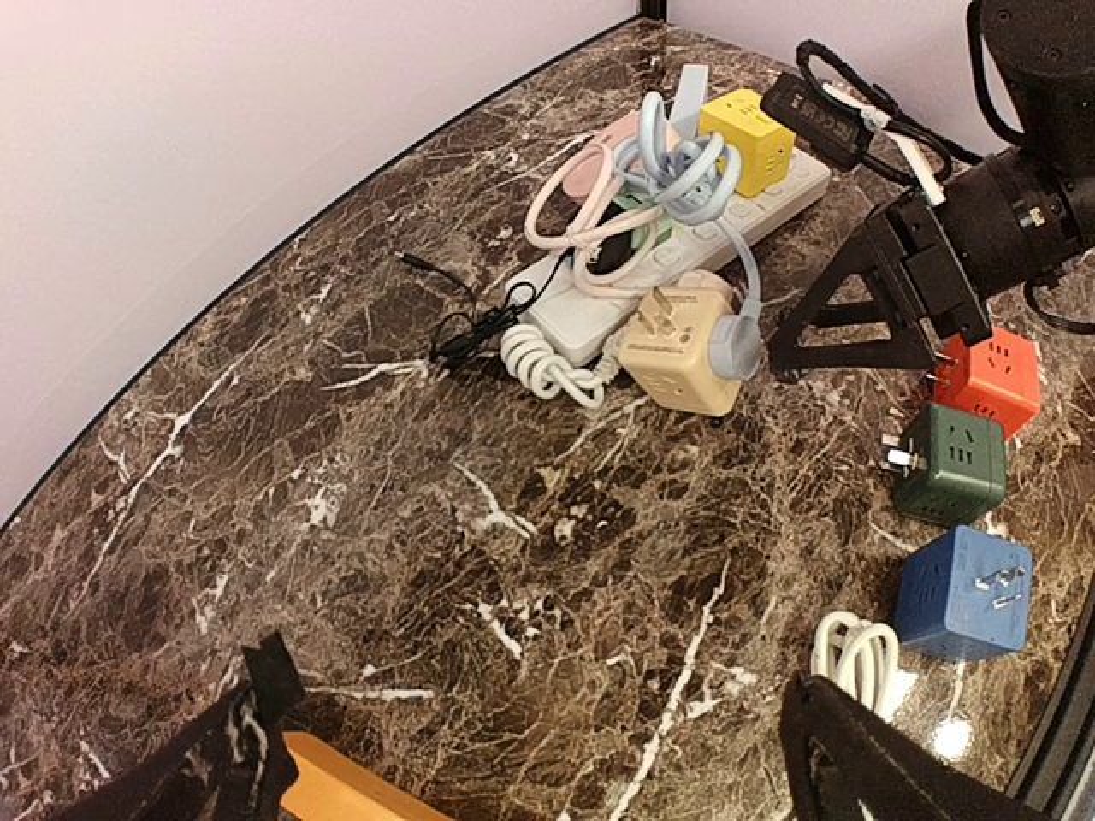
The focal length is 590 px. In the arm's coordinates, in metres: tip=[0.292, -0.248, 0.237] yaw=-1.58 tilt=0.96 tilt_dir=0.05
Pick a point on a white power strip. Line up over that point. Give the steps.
White power strip: at (575, 320)
Going straight down, the gripper lands at: (582, 727)
Error right in the picture ~ 0.007 m
Error up in the picture ~ 0.246 m
Picture right, in the arm's axes = (cos(yaw), sin(yaw)) = (cos(-1.58), sin(-1.58)) = (-0.009, -1.000)
Picture up, in the arm's axes = (-sin(yaw), cos(yaw)) = (1.000, -0.009)
Move = error right * picture right + error up * picture up = 0.007 * (-0.009, -1.000) + 0.246 * (1.000, -0.009) = (0.246, -0.009) m
New position = tip + move = (0.292, -0.248) + (0.246, -0.009) = (0.538, -0.257) m
Length of the move = sqrt(0.246**2 + (-0.009)**2) = 0.246 m
Already lined up (within 0.02 m)? 0.246 >= 0.02, so no
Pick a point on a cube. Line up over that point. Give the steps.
Cube: at (964, 599)
Going straight down, the gripper lands at: (582, 727)
Error right in the picture ~ 0.201 m
Error up in the picture ~ 0.036 m
Picture right, in the arm's axes = (cos(yaw), sin(yaw)) = (cos(-1.58), sin(-1.58)) = (-0.009, -1.000)
Picture up, in the arm's axes = (-sin(yaw), cos(yaw)) = (1.000, -0.009)
Move = error right * picture right + error up * picture up = 0.201 * (-0.009, -1.000) + 0.036 * (1.000, -0.009) = (0.034, -0.201) m
New position = tip + move = (0.292, -0.248) + (0.034, -0.201) = (0.326, -0.449) m
Length of the move = sqrt(0.034**2 + (-0.201)**2) = 0.204 m
Already lined up (within 0.02 m)? 0.204 >= 0.02, so no
